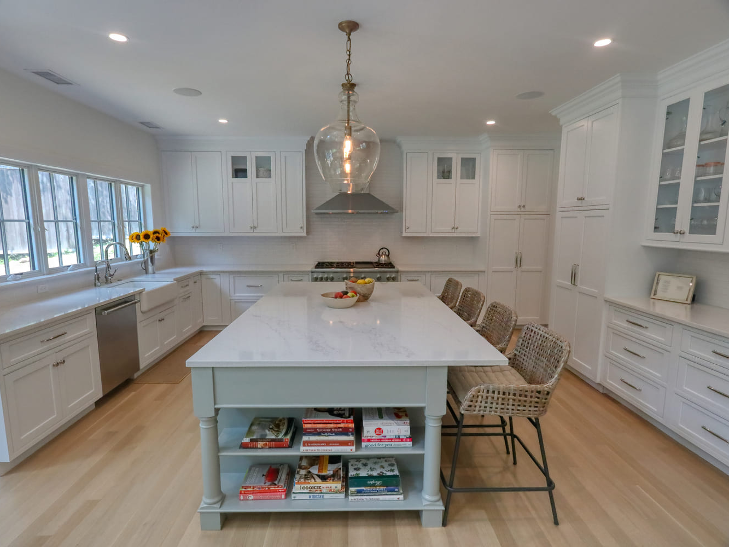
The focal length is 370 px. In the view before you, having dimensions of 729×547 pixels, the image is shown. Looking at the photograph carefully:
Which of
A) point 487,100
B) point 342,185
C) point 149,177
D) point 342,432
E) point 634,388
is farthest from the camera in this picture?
point 149,177

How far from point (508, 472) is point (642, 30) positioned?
108 inches

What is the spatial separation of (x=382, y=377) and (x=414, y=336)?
14.7 inches

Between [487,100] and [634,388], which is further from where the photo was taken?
[487,100]

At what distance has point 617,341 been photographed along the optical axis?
2976 mm

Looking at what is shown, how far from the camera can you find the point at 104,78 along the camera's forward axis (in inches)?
111

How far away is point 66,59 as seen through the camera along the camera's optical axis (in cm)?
246

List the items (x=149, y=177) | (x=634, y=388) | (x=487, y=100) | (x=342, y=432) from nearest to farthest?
(x=342, y=432)
(x=634, y=388)
(x=487, y=100)
(x=149, y=177)

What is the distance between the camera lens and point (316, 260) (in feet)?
17.7

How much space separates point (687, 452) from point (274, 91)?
4043 millimetres

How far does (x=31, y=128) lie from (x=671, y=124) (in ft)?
16.3

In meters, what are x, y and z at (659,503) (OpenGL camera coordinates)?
(1.58, -1.23, -1.97)

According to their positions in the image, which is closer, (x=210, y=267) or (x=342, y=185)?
(x=342, y=185)

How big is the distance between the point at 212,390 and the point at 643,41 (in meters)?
3.19

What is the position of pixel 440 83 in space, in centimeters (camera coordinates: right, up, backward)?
(61, 153, -294)

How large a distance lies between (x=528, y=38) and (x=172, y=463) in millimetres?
3407

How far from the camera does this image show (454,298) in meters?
3.43

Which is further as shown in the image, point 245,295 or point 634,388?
point 245,295

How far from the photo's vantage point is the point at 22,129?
9.12 feet

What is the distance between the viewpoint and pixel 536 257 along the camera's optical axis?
4938 mm

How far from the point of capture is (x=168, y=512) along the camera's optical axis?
1901mm

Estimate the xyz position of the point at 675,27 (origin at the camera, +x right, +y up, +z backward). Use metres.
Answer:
(1.79, 1.42, -2.12)

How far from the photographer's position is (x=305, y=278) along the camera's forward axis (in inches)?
195
